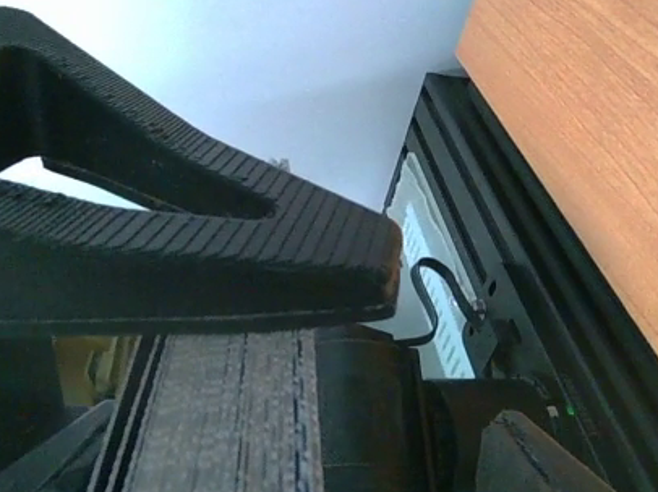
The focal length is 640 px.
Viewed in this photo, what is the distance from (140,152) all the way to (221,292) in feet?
0.105

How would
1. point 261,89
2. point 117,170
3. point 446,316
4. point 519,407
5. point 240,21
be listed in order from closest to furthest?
point 117,170 → point 519,407 → point 446,316 → point 240,21 → point 261,89

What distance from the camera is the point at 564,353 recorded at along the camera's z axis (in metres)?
0.312

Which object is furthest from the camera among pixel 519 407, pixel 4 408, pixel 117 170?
pixel 519 407

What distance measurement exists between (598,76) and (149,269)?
0.287 meters

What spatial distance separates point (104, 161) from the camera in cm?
9.0

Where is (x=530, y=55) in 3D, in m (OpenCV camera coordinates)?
(0.113, -0.107, 0.354)

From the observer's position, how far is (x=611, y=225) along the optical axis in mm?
283

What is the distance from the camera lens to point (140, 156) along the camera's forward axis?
85mm

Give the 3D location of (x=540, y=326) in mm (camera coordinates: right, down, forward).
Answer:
(107, 40, 327)

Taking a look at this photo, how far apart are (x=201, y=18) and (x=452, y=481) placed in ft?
1.160

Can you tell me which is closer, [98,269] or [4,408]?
[98,269]

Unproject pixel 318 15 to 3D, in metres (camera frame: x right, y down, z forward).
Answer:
(-0.008, -0.173, 0.467)

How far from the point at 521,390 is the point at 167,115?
0.260 meters

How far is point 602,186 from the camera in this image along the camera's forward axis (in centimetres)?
29.0

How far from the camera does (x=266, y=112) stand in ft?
1.701

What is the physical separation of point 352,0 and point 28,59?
0.410 metres

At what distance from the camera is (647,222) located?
0.859 feet

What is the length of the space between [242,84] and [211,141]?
1.411ft

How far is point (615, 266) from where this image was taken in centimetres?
27.9

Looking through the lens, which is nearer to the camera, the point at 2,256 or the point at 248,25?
the point at 2,256

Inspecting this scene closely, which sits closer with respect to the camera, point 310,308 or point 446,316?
point 310,308

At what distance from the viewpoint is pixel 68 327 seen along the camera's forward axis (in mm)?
62
